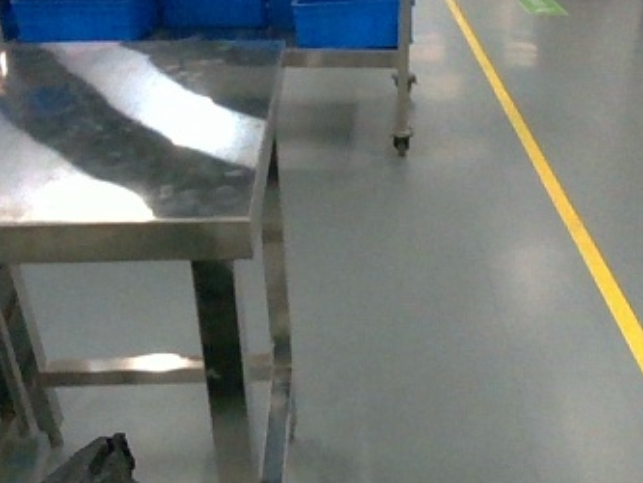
Question: Depth reading at pixel (111, 70)? [cm] Roughly is fine. Answer in a sentence.
Answer: The z-distance from the camera to pixel (111, 70) is 108 cm.

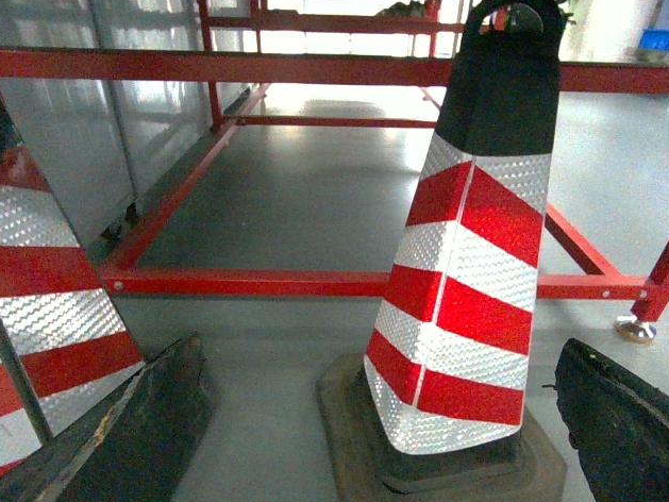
Question: Depth reading at pixel (424, 241)? [cm] Roughly is fine. Answer in a sentence.
Answer: The z-distance from the camera to pixel (424, 241) is 51 cm.

